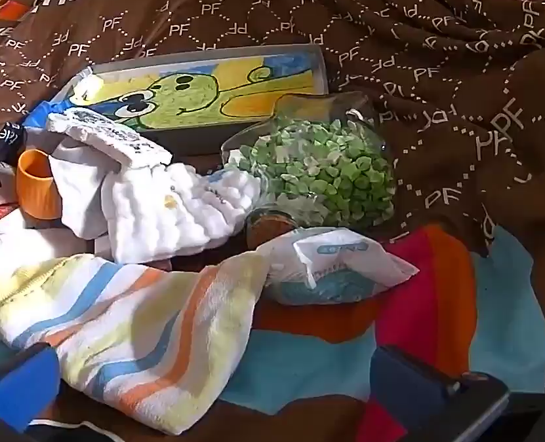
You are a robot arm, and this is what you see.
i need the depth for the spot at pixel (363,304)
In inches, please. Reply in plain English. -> Its depth is about 11.0 inches.
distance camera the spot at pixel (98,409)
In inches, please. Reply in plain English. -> The spot at pixel (98,409) sits about 9.1 inches away.
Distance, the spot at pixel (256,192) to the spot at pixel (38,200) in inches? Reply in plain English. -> It's about 6.4 inches.
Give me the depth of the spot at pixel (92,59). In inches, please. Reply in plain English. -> I'd say 28.4 inches.
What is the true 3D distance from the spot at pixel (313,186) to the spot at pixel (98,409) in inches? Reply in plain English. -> approx 8.3 inches
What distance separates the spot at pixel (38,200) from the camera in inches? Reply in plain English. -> 13.1 inches, roughly.
